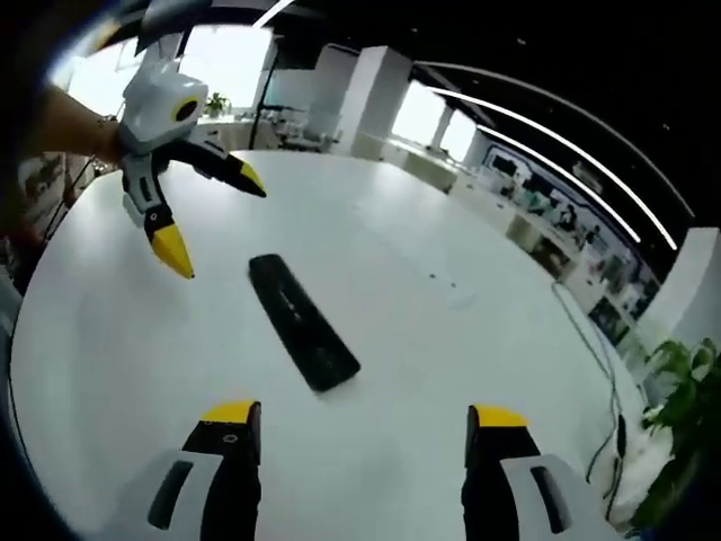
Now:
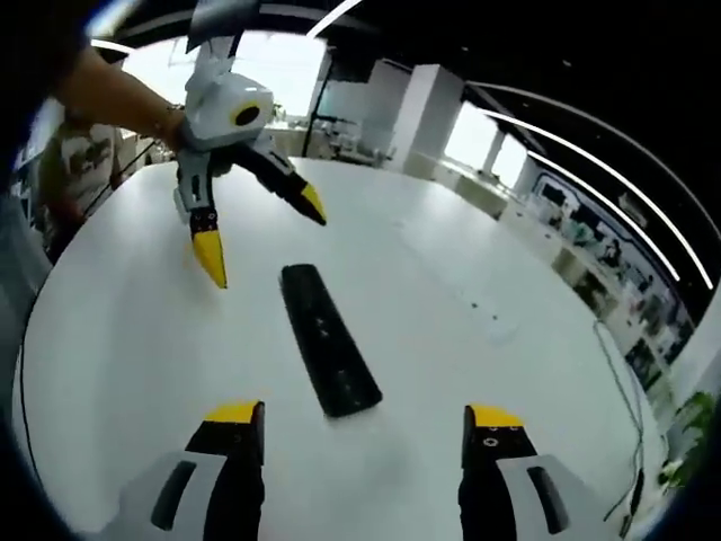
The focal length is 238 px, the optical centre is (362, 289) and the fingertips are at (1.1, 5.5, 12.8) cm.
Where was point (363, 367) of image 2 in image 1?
[339, 343]
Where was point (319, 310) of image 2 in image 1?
[290, 296]
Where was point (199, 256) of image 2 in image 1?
[160, 252]
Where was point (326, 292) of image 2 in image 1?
[293, 279]
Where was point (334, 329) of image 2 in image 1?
[306, 312]
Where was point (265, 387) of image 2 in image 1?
[249, 377]
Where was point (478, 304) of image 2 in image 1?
[435, 275]
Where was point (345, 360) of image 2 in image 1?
[322, 339]
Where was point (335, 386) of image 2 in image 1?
[315, 361]
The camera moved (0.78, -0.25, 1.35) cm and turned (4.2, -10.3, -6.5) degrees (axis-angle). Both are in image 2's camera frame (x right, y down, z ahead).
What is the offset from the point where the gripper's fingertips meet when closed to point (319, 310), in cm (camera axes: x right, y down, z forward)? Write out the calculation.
Match in image 1: (290, 296)
Lens distortion: too large to triangulate
Estimated depth ≈ 20.0 cm
Right of the camera = (x - centre x) · depth / focal length = (319 - 362) · 20.0 / 238 = -3.6 cm
Down from the camera = (y - centre y) · depth / focal length = (310 - 289) · 20.0 / 238 = 1.8 cm
Offset = (right, down, depth) - fingertips = (-3.6, 1.8, 20.0) - (1.1, 5.5, 12.8) = (-4.7, -3.7, 7.2) cm
If I closed now, would that point be between the fingertips? no
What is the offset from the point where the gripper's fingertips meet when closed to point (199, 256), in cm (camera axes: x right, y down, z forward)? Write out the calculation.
Match in image 1: (160, 252)
Lens distortion: too large to triangulate
Estimated depth ≈ 16.0 cm
Right of the camera ≈ -13.2 cm
Down from the camera ≈ -2.7 cm
Offset = (right, down, depth) - fingertips = (-13.2, -2.7, 16.0) - (1.1, 5.5, 12.8) = (-14.3, -8.2, 3.2) cm
If I closed now, would that point be between the fingertips? no
